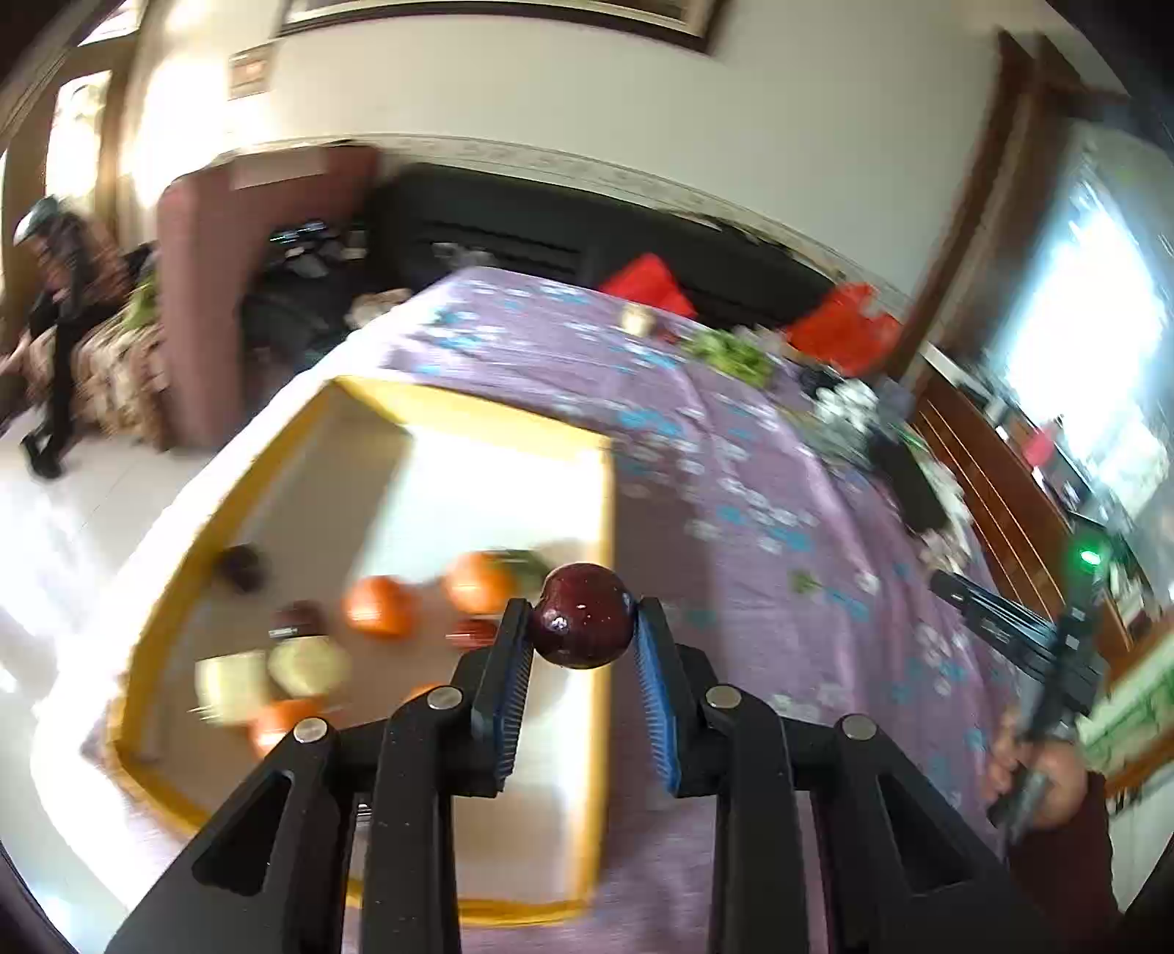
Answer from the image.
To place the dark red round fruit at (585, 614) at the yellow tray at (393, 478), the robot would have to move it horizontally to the left in the image.
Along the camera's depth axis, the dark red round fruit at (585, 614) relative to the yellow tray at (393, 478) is closer.
